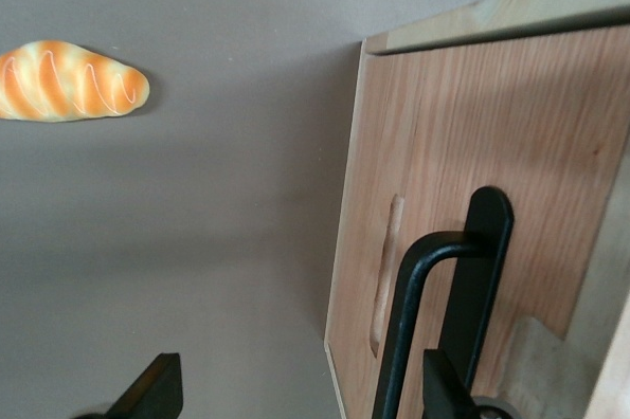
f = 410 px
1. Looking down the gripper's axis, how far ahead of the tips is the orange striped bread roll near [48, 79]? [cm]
18.0 centimeters
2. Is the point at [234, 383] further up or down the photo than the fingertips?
Down
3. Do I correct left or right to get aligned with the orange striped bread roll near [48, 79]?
Left
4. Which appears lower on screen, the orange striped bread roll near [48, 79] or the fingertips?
The fingertips
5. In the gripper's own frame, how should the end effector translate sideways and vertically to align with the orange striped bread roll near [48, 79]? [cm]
Left by 20.8 centimeters, then up by 12.4 centimeters
